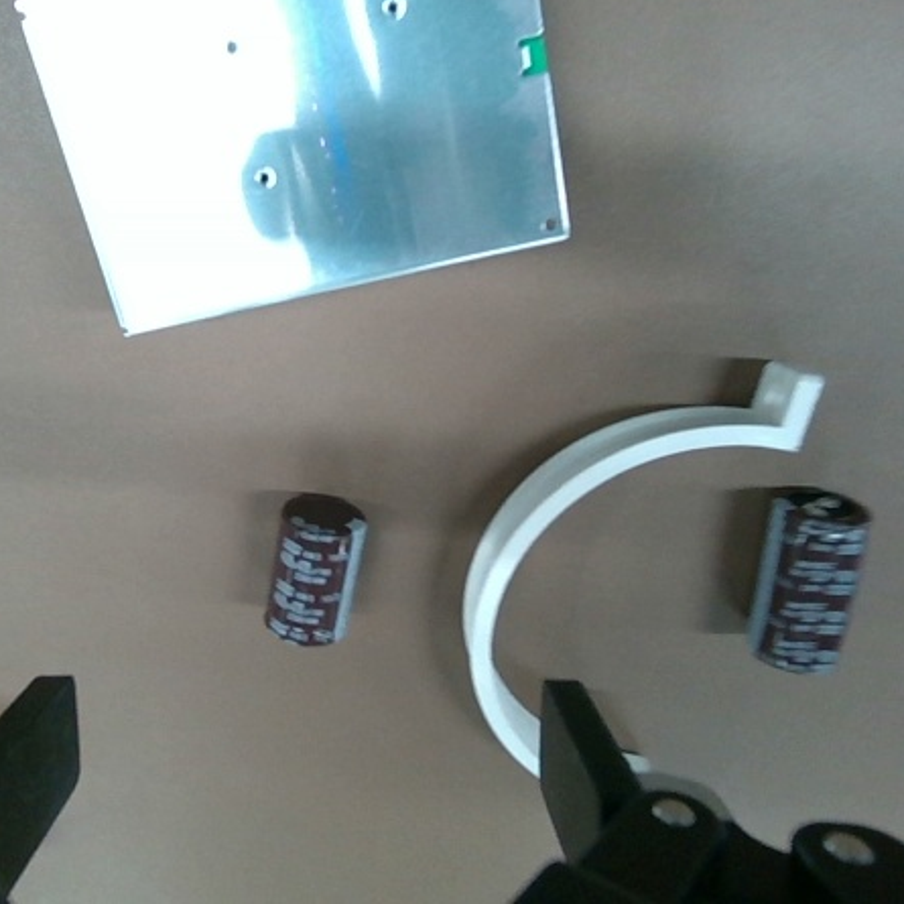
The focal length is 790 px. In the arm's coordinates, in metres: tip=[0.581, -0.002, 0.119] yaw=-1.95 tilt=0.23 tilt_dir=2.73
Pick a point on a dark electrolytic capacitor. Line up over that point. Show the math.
Dark electrolytic capacitor: pixel (321, 529)
Spot straight below the gripper: (332, 483)
Error right in the image ≈ -0.002 m
Error up in the image ≈ -0.005 m
Image right, in the arm's axes = (cos(yaw), sin(yaw)) = (cos(-1.95), sin(-1.95)) = (-0.370, -0.929)
Image up, in the arm's axes = (-sin(yaw), cos(yaw)) = (0.929, -0.370)
Move = error right × image right + error up × image up = -0.002 × (-0.370, -0.929) + (-0.005) × (0.929, -0.370) = (-0.004, 0.004) m
Goal = tip + move = (0.581, -0.002) + (-0.004, 0.004) = (0.577, 0.002) m
Distance to move = √((-0.004)² + 0.004²) = 0.006 m
Lined up to begin with (within 0.02 m)? 0.006 < 0.02, so yes
